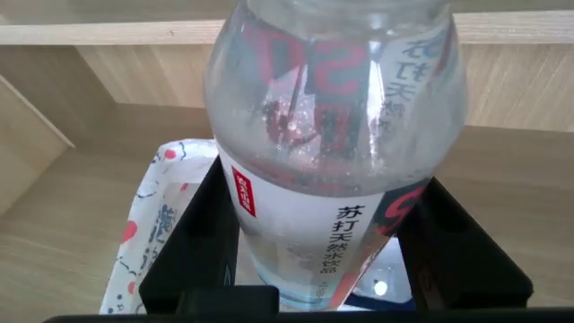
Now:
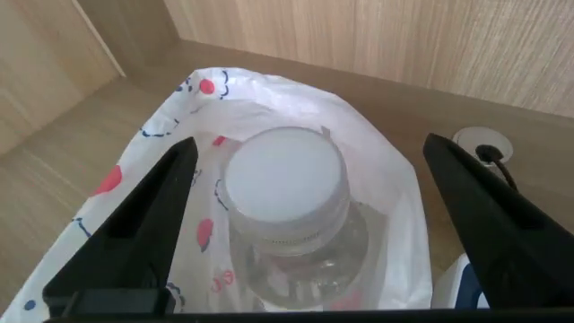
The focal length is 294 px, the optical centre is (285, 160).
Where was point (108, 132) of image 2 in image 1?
[76, 199]
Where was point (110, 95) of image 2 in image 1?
[64, 166]
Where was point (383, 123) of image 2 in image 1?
hidden
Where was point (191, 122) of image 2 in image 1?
[164, 179]
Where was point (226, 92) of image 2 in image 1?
[184, 155]
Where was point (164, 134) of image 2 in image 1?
[152, 193]
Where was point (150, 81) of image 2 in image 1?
[97, 146]
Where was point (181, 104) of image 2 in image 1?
[157, 170]
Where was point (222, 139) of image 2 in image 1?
[186, 185]
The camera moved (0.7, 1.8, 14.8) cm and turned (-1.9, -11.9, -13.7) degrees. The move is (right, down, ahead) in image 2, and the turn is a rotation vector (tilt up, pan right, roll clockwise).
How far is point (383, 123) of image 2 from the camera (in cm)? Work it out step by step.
Match in image 1: hidden, so can't triangulate
Depth by eye ≈ 41.3 cm
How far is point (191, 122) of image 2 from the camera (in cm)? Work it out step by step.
Match in image 1: (164, 179)
Lens distortion: small
Corrected for the turn = (164, 179) rotated by (1.9, 11.9, 13.7) degrees = (230, 148)
Parallax in x = 230 - 191 = 39 px
Pixels from centre = 230 - 285 = -55 px
Depth = (focal length × move right - pixels from centre × move ahead) / parallax = (294 × 0.7 - (-55) × 14.8) / 39 = (205.8 - (-814)) / 39 = 1019.8 / 39 = 26.1 cm
